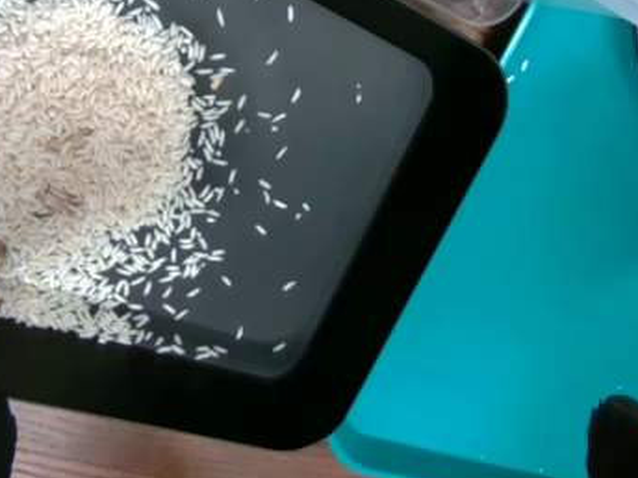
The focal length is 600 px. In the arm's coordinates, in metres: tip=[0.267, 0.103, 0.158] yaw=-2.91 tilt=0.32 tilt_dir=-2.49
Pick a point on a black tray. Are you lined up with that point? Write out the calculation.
Black tray: pixel (267, 399)
Going straight down, the gripper lands at: (184, 160)
Gap right in the picture ≈ 0.032 m
Gap up in the picture ≈ -0.117 m
Picture right, in the arm's axes = (cos(yaw), sin(yaw)) = (cos(-2.91), sin(-2.91)) = (-0.973, -0.230)
Picture up, in the arm's axes = (-sin(yaw), cos(yaw)) = (0.230, -0.973)
Move = gap right × picture right + gap up × picture up = 0.032 × (-0.973, -0.230) + (-0.117) × (0.230, -0.973) = (-0.058, 0.106) m
Goal = tip + move = (0.267, 0.103) + (-0.058, 0.106) = (0.209, 0.209) m
Length of the move = √((-0.058)² + 0.106²) = 0.121 m
Lined up (within 0.02 m)? 0.121 ≥ 0.02, so no
